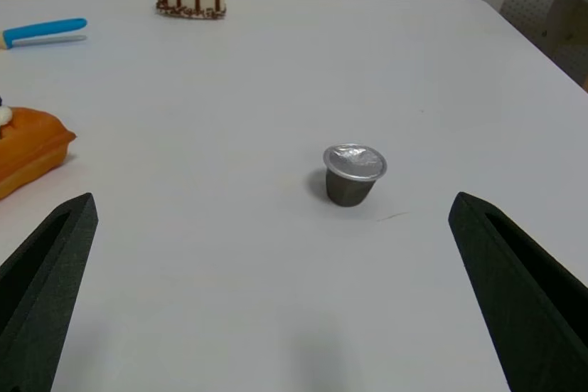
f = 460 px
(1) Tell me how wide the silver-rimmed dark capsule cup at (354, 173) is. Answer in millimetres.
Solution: 35 mm
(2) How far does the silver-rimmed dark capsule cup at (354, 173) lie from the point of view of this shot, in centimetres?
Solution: 26.9 cm
